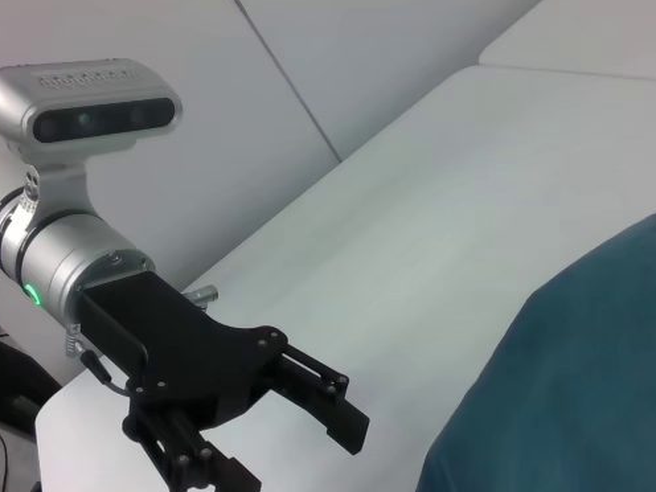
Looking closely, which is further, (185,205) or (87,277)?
(185,205)

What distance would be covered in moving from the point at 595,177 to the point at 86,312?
370 mm

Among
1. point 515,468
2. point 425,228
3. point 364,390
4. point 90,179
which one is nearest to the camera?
point 515,468

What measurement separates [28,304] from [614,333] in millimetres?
614

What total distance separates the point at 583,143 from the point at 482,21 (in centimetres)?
35.4

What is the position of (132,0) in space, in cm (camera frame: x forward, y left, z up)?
(79.4, 19.1, 23.9)

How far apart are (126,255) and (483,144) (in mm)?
395

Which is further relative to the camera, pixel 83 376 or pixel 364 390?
pixel 83 376

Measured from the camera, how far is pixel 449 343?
0.527 m

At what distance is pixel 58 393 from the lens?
82.5 cm

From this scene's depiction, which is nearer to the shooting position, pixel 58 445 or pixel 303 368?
pixel 303 368

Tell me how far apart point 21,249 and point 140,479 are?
0.254 metres

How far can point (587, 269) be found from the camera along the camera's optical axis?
0.418 metres

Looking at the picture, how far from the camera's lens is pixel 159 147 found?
826 millimetres

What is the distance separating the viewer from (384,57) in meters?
0.901

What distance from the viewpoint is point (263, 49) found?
0.851 m

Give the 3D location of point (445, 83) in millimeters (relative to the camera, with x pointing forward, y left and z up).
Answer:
(884, -127, 176)

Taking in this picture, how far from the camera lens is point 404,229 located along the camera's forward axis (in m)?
0.681

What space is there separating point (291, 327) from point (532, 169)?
230 mm

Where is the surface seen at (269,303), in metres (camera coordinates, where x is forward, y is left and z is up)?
(0.715, 0.053, -0.052)

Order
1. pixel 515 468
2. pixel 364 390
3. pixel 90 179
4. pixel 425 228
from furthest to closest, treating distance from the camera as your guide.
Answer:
1. pixel 90 179
2. pixel 425 228
3. pixel 364 390
4. pixel 515 468

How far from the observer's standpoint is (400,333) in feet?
1.857

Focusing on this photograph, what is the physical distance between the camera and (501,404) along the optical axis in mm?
385
